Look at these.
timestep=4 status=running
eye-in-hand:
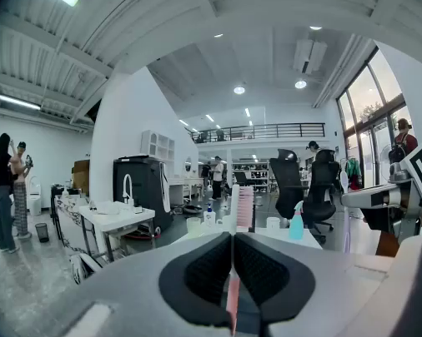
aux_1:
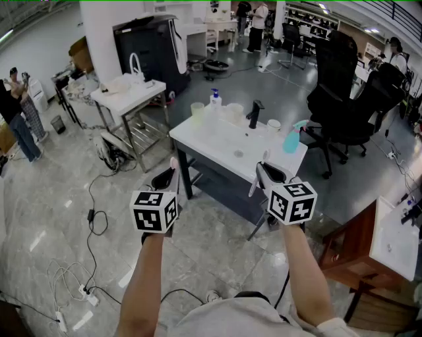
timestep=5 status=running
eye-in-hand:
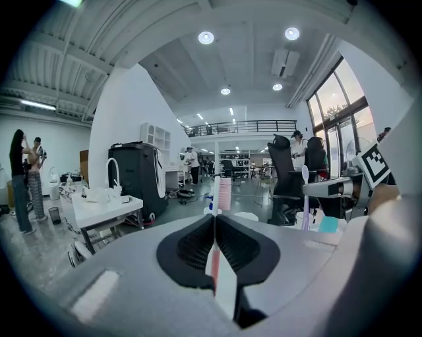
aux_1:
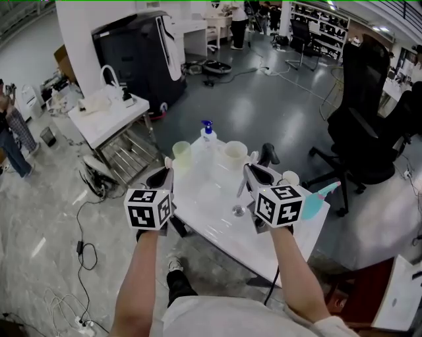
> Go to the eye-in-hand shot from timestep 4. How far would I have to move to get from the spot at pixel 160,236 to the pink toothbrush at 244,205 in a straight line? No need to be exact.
1.8 m
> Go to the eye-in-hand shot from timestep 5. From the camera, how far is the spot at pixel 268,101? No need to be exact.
5.1 m
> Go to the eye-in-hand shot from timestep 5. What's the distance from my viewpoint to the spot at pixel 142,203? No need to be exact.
0.6 m
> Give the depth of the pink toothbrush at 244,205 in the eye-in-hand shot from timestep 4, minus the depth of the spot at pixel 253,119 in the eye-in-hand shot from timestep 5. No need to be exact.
-5.8 m
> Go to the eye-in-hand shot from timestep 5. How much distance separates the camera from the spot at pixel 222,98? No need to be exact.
5.7 m
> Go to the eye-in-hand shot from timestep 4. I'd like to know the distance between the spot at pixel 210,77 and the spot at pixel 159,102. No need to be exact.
3.8 m
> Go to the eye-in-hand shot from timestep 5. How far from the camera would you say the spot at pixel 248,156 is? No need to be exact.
6.0 m
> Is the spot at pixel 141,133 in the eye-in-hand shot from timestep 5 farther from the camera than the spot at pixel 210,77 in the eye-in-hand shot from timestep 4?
Nope
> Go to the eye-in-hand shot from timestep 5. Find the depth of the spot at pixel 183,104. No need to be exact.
6.4 m
